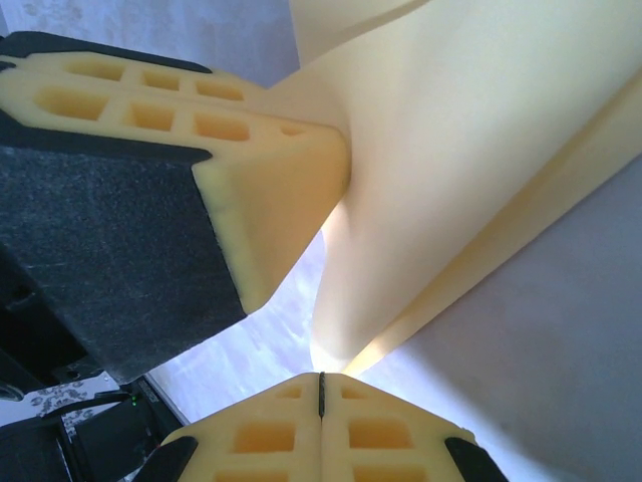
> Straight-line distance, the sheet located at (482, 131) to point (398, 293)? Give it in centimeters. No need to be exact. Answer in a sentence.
It's about 4 cm.
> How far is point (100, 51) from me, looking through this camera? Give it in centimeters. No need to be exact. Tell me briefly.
Close to 8 cm.
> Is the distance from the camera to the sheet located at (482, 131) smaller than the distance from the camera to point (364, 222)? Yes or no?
yes
